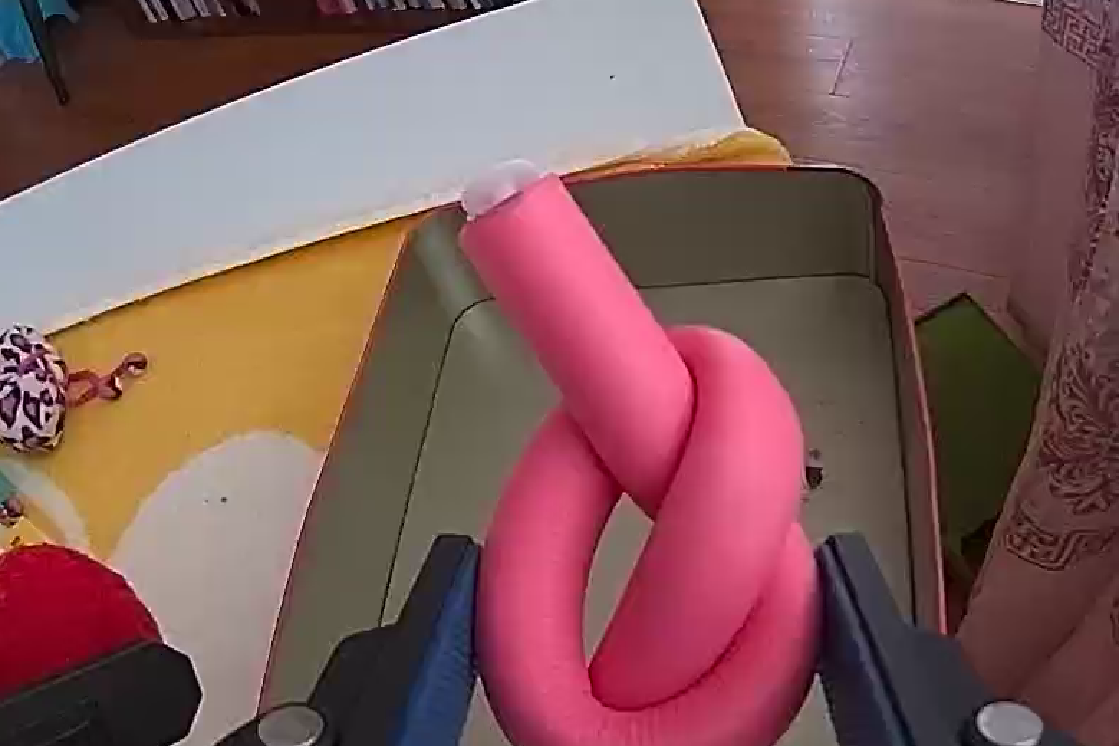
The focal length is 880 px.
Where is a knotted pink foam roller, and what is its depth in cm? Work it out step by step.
Pixel: (681, 417)
Opposite edges: (506, 486), (803, 475)
Size in pixels = sqrt((803 - 506)^2 + (486 - 475)^2) = 297 px
Actual size: about 3.9 cm
Distance = focal length * actual size / size in pixels = 880 * 3.9 / 297 = 11.6 cm
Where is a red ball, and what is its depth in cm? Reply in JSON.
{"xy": [43, 605], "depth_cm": 12.5}
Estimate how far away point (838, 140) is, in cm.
142.2
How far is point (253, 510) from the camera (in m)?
0.330
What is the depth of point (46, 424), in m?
0.361
